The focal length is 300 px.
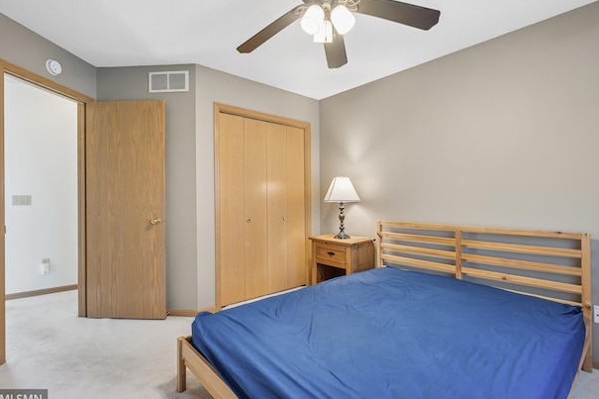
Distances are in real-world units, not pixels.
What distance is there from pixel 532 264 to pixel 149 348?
300 centimetres

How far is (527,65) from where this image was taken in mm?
2361

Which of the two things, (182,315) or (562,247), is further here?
(182,315)

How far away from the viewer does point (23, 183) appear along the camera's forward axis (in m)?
3.55

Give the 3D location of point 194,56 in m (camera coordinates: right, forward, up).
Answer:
(-1.01, 2.83, 1.37)

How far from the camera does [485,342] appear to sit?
1.47 meters

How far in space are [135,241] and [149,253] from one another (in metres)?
0.19

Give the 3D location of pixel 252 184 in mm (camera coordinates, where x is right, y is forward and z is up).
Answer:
(-547, 3487, 175)

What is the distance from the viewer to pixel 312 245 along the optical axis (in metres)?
3.62

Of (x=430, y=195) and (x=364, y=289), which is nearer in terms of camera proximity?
(x=364, y=289)

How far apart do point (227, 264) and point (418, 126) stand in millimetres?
2491

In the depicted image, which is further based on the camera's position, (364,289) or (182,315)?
(182,315)

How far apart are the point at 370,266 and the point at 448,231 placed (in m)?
0.96

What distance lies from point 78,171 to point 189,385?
235 centimetres

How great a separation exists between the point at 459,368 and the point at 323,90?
325 centimetres

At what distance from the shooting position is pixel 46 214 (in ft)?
12.0

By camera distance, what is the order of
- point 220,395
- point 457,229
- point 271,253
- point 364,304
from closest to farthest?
1. point 220,395
2. point 364,304
3. point 457,229
4. point 271,253

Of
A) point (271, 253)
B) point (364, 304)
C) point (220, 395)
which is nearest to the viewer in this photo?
point (220, 395)

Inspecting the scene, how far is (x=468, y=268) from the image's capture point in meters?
2.61

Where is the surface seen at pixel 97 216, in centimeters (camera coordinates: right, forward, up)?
(-199, 290, -16)

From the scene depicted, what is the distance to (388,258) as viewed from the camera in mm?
3177

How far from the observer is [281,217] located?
12.3ft

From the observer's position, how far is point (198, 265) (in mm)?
3008
